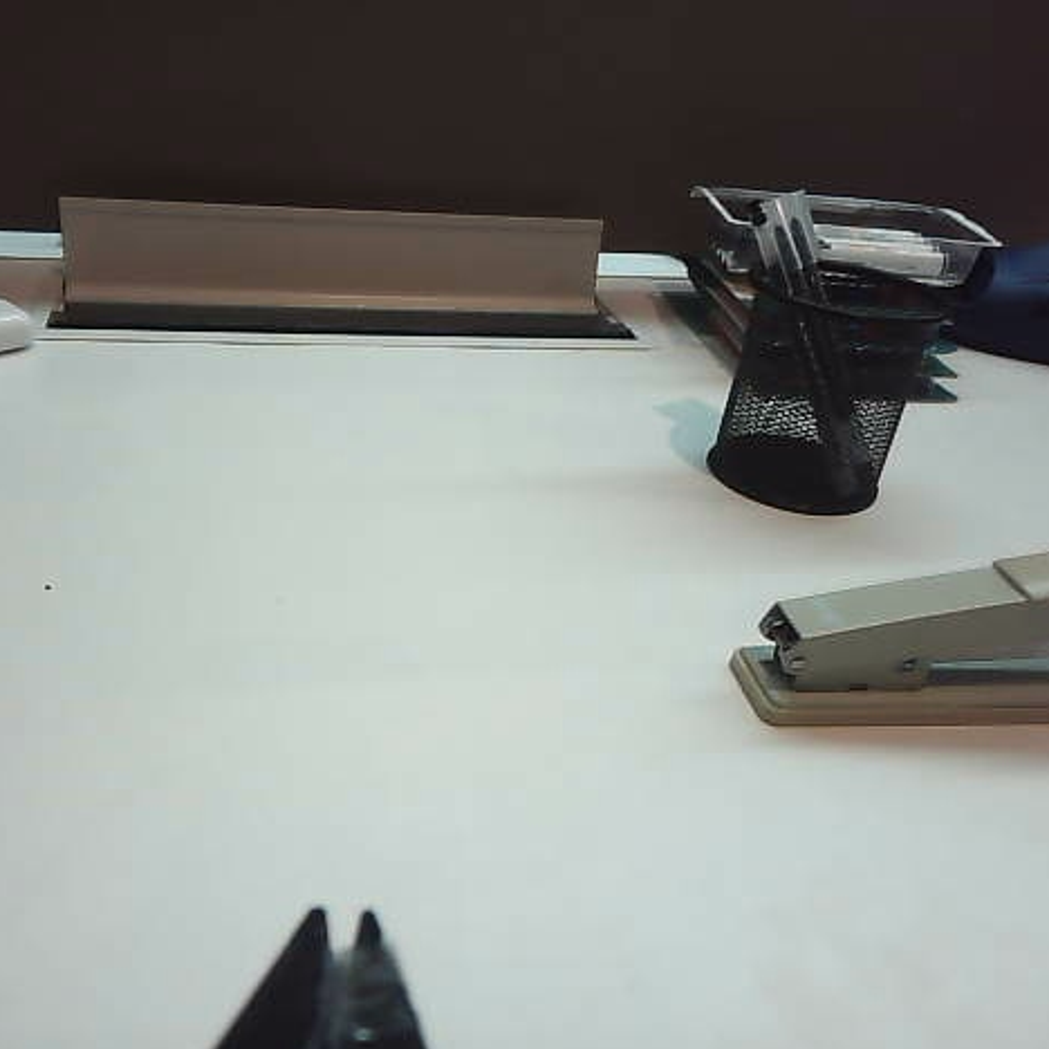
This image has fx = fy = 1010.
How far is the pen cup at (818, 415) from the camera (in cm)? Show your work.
True span ~ 12.3 cm
Edge pixels: (795, 509), (856, 268)
Span in pixels = sqrt((856 - 795)**2 + (509 - 268)**2) = 249 px
Depth = focal length * true span / span in pixels = 1010 * 12.3 / 249 = 49.9 cm
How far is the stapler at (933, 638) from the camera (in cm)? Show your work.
True span ~ 5.2 cm
Edge pixels: (933, 576), (934, 724)
Span in pixels = sqrt((934 - 933)**2 + (724 - 576)**2) = 148 px
Depth = focal length * true span / span in pixels = 1010 * 5.2 / 148 = 35.5 cm
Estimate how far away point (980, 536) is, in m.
0.481
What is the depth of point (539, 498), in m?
0.480
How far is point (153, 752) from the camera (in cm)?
31.8
